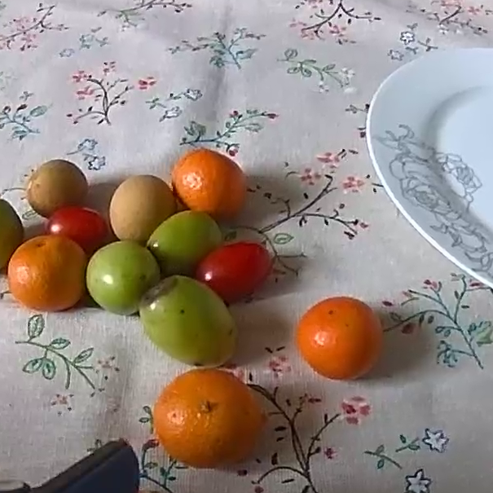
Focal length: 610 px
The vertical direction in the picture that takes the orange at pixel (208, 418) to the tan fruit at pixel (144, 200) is up.
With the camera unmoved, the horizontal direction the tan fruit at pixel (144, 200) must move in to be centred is right.
